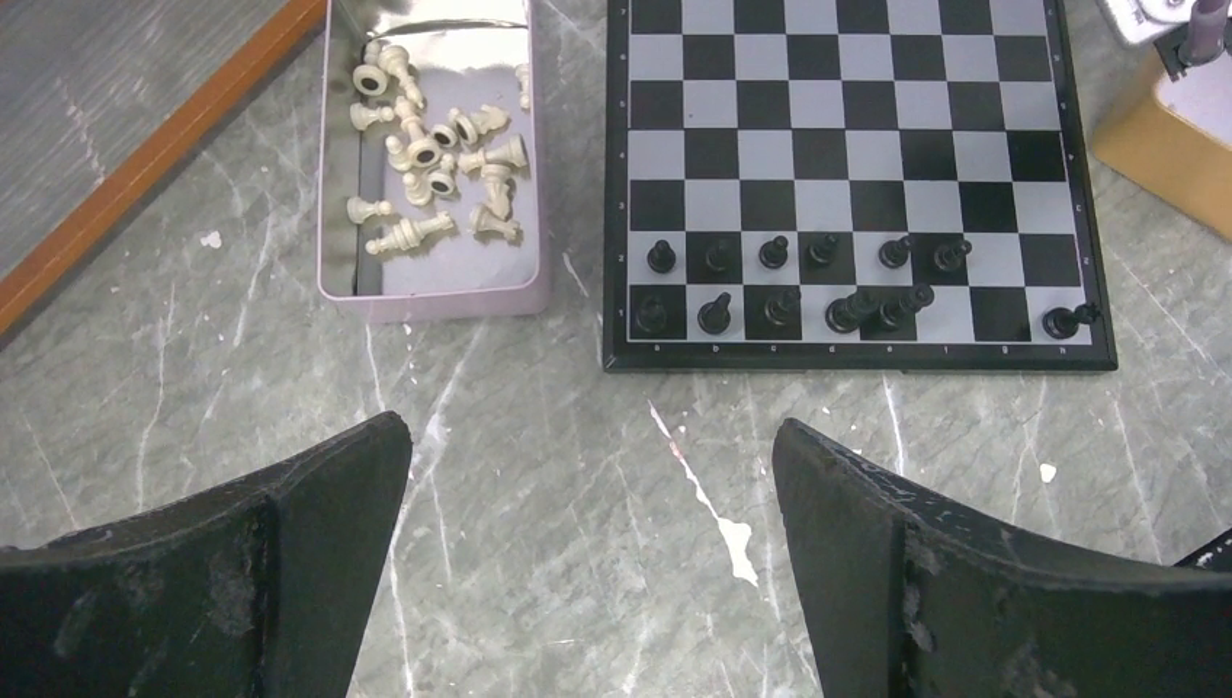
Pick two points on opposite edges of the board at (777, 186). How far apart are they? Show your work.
True span ≈ 27.9 cm
Opposite edges: (606, 186), (1090, 186)
Apparent span = 1090 - 606 = 484 px
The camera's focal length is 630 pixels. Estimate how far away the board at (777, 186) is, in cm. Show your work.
Depth = focal length * true span / apparent span = 630 * 27.9 / 484 = 36.3 cm
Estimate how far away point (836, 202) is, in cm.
35.7
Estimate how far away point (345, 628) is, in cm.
11.5
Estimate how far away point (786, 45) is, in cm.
37.8
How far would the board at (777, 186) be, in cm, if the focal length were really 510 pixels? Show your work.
Depth = focal length * true span / apparent span = 510 * 27.9 / 484 = 29.4 cm
